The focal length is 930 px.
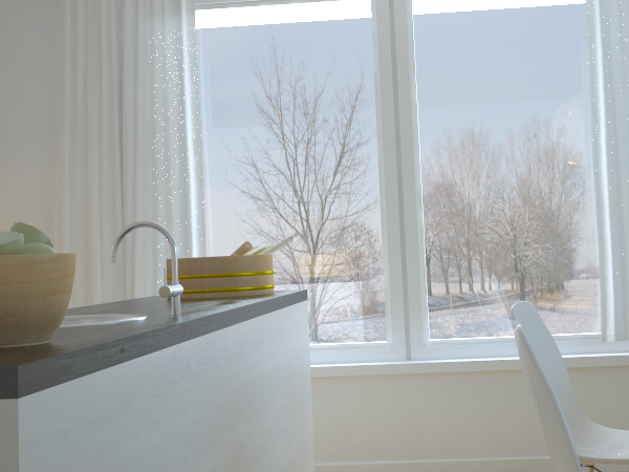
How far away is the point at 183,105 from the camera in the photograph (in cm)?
462

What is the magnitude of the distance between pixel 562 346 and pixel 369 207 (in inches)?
45.8

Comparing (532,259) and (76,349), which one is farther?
(532,259)

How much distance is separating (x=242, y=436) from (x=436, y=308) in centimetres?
235

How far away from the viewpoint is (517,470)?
443cm

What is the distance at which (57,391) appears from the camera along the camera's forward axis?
4.25 ft

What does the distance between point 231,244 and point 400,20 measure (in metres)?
1.42

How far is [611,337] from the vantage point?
430 centimetres

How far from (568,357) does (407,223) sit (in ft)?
3.28

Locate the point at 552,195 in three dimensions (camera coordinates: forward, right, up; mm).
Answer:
(4524, 1180, 199)

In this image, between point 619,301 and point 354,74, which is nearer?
point 619,301

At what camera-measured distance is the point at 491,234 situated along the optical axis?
4.56m

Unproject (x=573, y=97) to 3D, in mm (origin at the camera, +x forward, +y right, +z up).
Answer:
(4519, 1292, 690)

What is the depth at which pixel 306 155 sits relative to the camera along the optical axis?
4705 millimetres

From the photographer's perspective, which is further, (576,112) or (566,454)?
(576,112)

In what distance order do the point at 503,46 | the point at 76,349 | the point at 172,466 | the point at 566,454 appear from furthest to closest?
1. the point at 503,46
2. the point at 566,454
3. the point at 172,466
4. the point at 76,349

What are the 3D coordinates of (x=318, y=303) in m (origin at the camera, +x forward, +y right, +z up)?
(4.68, 0.02, -0.34)

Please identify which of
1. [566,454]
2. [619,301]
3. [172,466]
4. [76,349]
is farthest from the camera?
[619,301]

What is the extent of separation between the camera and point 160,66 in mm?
4643

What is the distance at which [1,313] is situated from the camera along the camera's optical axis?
1443 mm

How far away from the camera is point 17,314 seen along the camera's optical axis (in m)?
1.45

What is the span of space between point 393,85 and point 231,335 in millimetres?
2639

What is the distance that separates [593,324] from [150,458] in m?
3.26
